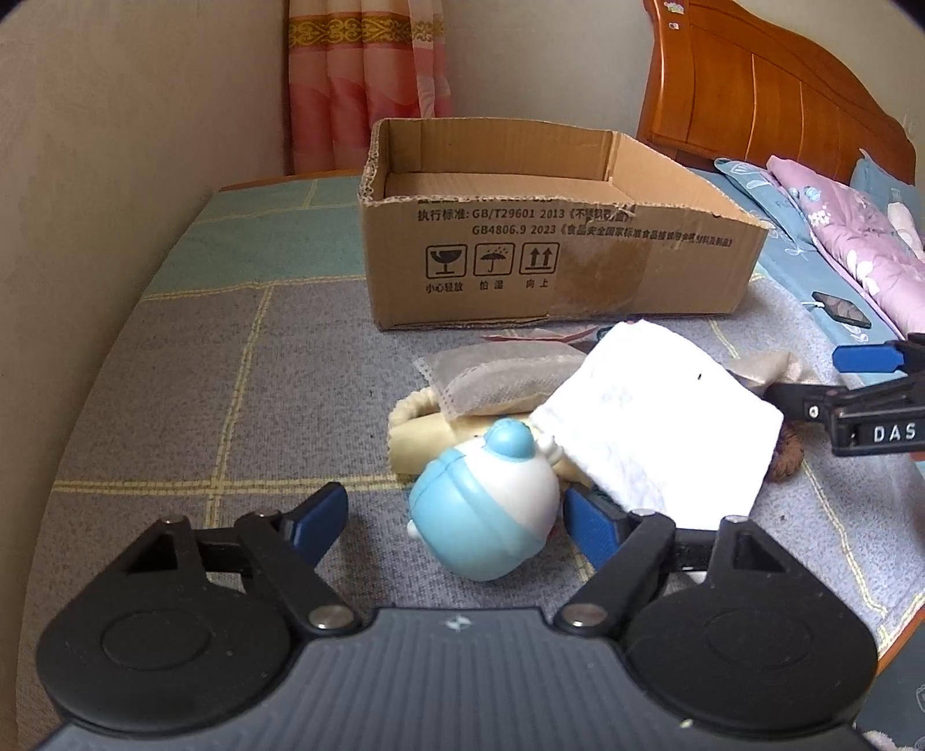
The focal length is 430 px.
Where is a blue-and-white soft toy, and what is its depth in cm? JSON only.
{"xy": [483, 504], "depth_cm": 11.7}
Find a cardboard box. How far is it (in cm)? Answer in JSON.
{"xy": [489, 220], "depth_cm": 19.0}
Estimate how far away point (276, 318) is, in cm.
23.8
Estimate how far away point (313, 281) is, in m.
0.265
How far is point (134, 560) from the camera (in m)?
0.068
